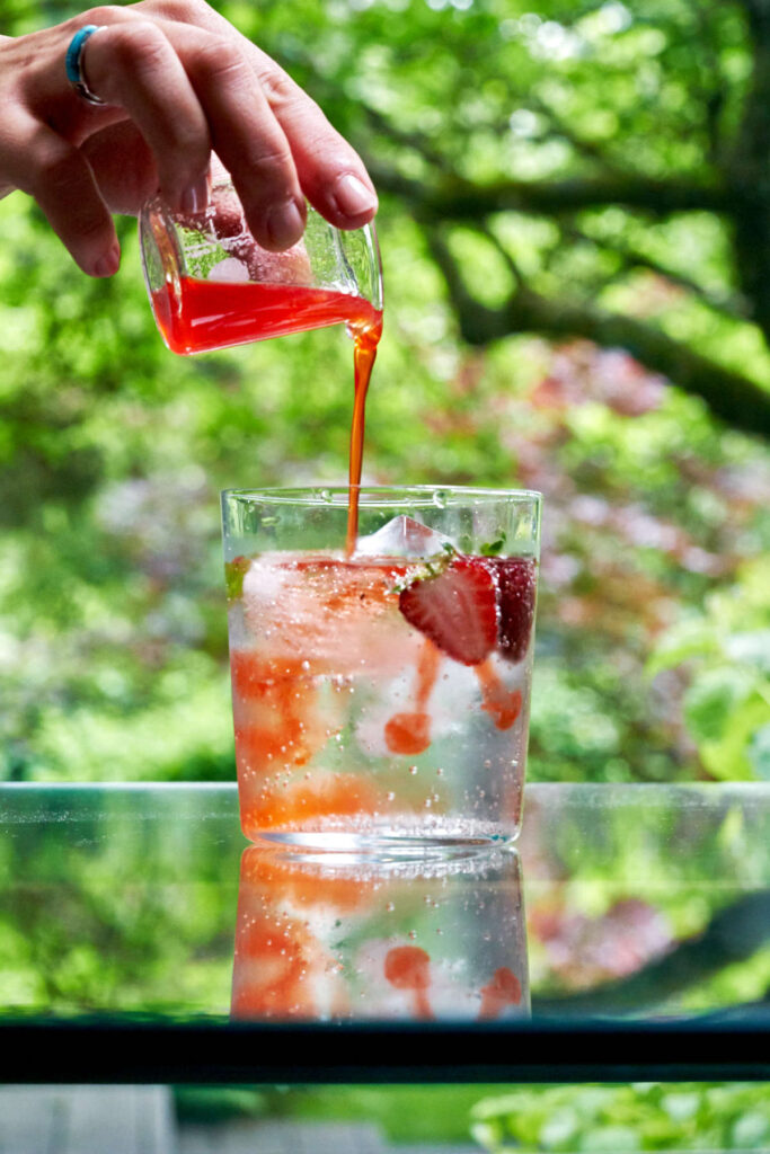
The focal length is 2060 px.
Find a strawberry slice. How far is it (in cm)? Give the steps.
Pixel: (454, 610)
Endpoints: (433, 575), (486, 657)
Apparent size = sqrt((486 - 433)**2 + (657 - 575)**2) = 98 px
Real size ~ 2.6 cm
Distance from the camera = focal length * real size / apparent size = 2060 * 2.6 / 98 = 54.7 cm
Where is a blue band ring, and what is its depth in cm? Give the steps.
Pixel: (79, 63)
Endpoints: (80, 29), (83, 99)
Apparent size = sqrt((83 - 80)**2 + (99 - 29)**2) = 70 px
Real size ~ 1.9 cm
Distance from the camera = focal length * real size / apparent size = 2060 * 1.9 / 70 = 55.9 cm
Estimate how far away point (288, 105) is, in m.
0.54
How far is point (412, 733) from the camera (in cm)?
53.7
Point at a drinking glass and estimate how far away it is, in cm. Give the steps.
Pixel: (382, 666)
Endpoints: (375, 486), (386, 853)
Apparent size = sqrt((386 - 375)**2 + (853 - 486)**2) = 367 px
Real size ~ 9.7 cm
Distance from the camera = focal length * real size / apparent size = 2060 * 9.7 / 367 = 54.4 cm
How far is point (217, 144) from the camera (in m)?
0.52
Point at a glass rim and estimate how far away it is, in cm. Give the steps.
Pixel: (383, 496)
Endpoints: (222, 494), (540, 496)
Apparent size = sqrt((540 - 222)**2 + (496 - 494)**2) = 318 px
Real size ~ 8.6 cm
Distance from the camera = focal length * real size / apparent size = 2060 * 8.6 / 318 = 55.7 cm
